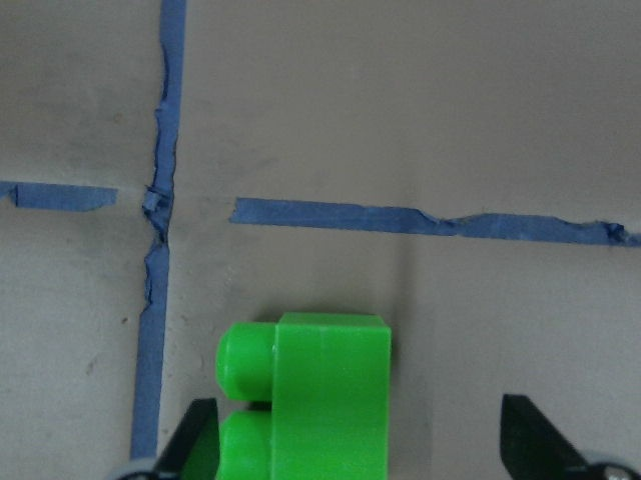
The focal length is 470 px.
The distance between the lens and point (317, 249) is 7.2 inches.
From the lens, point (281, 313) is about 7.1 inches away.
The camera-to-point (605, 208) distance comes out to 7.2 inches.
